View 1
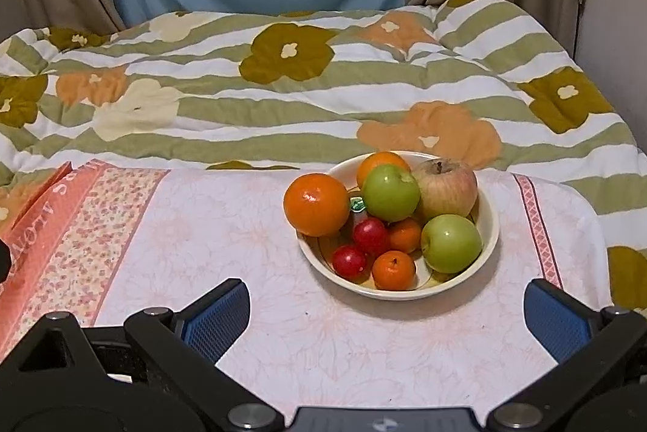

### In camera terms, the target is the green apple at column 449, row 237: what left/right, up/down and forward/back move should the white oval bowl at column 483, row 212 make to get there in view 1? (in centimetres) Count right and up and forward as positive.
(-4.4, -1.7, -6.0)

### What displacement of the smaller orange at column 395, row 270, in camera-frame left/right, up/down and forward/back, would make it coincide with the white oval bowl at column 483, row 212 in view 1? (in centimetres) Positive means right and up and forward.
(9.3, 4.6, 6.5)

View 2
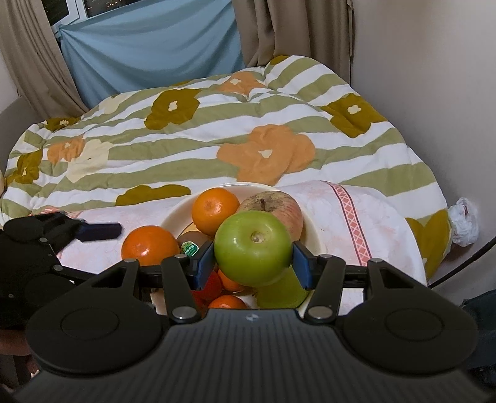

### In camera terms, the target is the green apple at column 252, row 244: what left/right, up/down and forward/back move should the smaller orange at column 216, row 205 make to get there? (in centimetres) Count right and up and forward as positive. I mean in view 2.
(3.9, -1.3, -13.6)

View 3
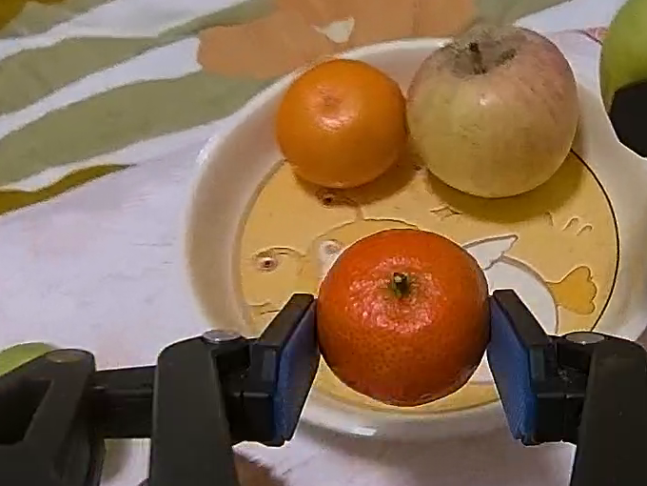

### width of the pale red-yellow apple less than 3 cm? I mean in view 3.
No

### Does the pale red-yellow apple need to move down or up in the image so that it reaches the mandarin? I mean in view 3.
down

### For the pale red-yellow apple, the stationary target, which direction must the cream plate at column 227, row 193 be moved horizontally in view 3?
right

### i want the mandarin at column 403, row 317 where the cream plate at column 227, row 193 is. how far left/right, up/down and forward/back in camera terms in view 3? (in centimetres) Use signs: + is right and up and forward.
(-7.8, 1.2, 17.5)

